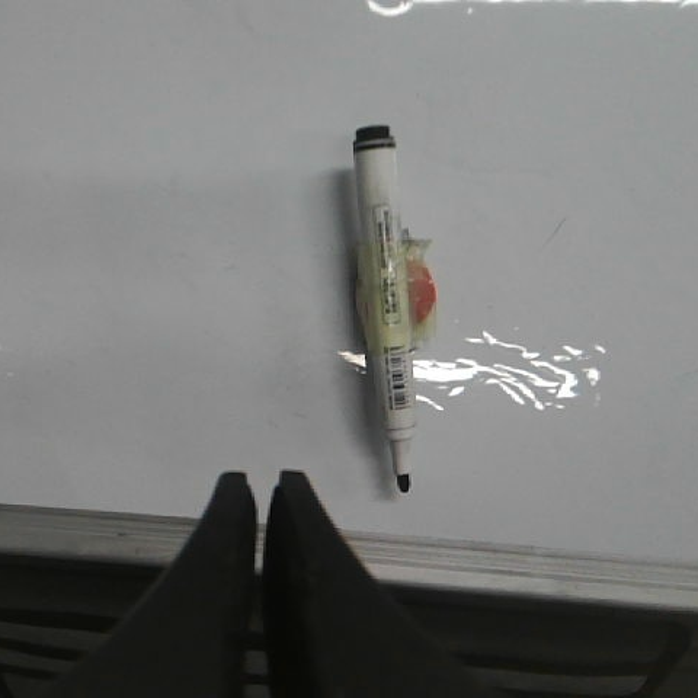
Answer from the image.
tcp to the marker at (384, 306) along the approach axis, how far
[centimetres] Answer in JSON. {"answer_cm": 15}
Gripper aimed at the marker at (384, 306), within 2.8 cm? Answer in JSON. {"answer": false}
